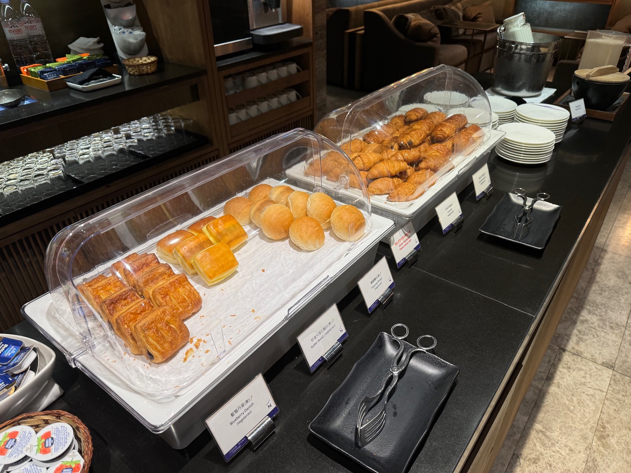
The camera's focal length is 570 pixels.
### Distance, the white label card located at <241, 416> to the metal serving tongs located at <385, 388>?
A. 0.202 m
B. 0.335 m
A.

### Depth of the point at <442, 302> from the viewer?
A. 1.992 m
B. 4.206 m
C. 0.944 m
C.

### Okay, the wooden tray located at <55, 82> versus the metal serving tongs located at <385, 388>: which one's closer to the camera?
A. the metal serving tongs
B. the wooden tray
A.

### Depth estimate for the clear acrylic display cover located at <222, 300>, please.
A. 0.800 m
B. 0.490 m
A.

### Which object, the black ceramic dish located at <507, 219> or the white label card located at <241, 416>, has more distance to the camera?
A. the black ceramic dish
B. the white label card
A.

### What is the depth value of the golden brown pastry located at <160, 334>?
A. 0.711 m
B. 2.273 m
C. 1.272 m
A.

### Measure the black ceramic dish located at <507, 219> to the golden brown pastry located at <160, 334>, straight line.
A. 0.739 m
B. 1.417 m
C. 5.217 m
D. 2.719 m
A.

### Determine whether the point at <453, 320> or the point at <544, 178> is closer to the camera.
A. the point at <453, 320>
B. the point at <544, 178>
A.

